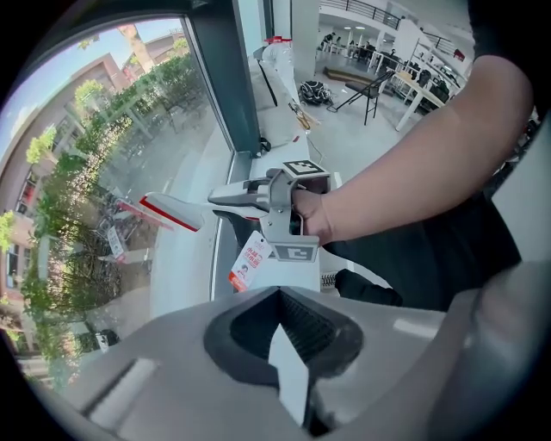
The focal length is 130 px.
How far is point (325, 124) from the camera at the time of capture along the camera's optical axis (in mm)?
1300

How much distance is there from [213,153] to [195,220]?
669mm

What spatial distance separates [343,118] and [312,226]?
2.015 meters

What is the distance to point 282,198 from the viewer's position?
15.6cm

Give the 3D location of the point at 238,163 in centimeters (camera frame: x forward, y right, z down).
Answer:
(55.9, -18.4, -27.0)

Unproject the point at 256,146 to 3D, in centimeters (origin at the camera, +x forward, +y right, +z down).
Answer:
(56.1, -9.7, -35.3)

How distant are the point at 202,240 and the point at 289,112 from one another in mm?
715

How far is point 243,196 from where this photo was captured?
184mm

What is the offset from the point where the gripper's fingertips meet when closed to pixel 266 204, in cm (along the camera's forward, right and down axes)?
(7.2, -2.4, -7.7)

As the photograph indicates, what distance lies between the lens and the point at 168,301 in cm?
43.9

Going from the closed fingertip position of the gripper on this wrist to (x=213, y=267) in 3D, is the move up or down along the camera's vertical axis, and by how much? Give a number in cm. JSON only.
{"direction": "down", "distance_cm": 11.0}

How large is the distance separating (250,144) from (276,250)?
564mm

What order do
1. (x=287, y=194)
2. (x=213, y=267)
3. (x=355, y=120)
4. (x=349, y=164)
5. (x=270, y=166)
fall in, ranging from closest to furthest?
(x=287, y=194), (x=213, y=267), (x=270, y=166), (x=349, y=164), (x=355, y=120)

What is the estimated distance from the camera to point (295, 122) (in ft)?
1.856

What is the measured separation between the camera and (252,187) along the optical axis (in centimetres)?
19.0

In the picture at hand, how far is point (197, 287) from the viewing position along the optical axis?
46.0 centimetres

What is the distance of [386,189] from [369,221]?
4.3 cm

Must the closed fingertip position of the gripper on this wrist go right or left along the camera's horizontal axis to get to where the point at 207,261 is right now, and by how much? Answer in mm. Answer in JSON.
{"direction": "left", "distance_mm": 308}

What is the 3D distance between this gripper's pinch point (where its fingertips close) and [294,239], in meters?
0.044

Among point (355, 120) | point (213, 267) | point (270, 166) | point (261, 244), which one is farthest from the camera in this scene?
point (355, 120)

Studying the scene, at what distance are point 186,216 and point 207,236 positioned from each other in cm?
35.4

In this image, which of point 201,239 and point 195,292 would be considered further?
point 201,239

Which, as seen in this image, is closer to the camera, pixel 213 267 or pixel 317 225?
pixel 317 225

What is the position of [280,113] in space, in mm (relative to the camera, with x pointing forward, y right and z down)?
(486, 12, -489)

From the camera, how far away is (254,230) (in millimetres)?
204

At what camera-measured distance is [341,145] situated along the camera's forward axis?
1.174m

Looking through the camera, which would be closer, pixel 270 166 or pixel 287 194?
pixel 287 194
